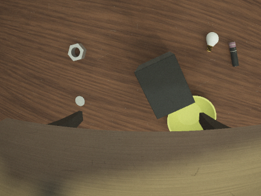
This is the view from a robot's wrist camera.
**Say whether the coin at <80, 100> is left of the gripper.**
yes

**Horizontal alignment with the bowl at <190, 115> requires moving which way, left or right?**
The bowl at <190, 115>? right.

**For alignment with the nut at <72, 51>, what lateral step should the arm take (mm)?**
About 154 mm left, I think.

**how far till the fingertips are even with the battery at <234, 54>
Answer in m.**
About 0.202 m.

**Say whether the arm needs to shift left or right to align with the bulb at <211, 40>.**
Right, as far as I can tell.

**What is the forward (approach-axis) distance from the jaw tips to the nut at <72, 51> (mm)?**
209 mm along the approach axis.

